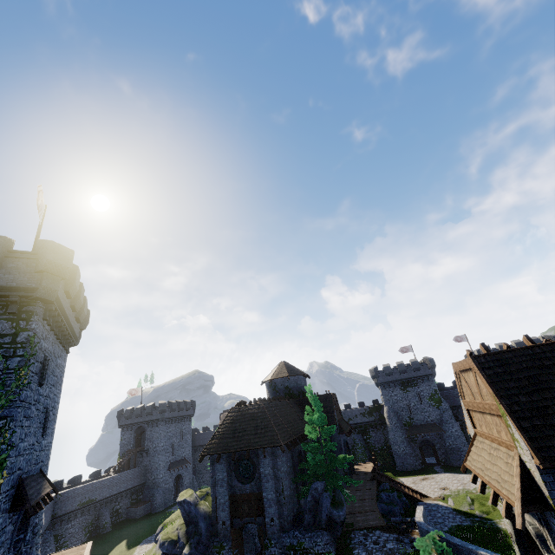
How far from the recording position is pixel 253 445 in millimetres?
21562

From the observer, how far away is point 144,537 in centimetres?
3612

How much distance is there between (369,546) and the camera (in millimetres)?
17109

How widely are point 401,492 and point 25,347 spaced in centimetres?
3309

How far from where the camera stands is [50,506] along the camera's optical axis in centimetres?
3469

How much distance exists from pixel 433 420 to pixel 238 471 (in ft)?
139

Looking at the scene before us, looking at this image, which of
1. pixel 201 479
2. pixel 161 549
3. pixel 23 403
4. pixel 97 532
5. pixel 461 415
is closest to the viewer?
pixel 23 403

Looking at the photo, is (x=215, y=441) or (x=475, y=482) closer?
(x=475, y=482)

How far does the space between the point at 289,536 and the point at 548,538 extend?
16.2 m

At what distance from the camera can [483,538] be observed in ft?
64.4

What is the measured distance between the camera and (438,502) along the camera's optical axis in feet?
89.4

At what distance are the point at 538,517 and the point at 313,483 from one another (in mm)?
15079

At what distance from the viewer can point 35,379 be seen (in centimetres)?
1458

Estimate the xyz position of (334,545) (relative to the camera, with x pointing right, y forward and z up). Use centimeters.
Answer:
(367, 1795, -1736)

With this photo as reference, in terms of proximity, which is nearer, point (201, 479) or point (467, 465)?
point (467, 465)

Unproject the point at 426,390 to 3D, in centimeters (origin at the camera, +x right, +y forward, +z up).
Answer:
(2738, 5109, -2084)

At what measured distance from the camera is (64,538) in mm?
36969

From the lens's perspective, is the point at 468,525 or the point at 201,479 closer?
the point at 468,525

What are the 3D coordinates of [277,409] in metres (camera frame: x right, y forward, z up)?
(0.04, 26.23, -12.50)

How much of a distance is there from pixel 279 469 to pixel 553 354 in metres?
18.6

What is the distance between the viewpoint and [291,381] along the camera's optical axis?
115 ft

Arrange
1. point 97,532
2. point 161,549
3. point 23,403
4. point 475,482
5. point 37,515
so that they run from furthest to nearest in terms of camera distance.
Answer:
point 97,532 → point 161,549 → point 37,515 → point 23,403 → point 475,482

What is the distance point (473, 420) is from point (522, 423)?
4.96m
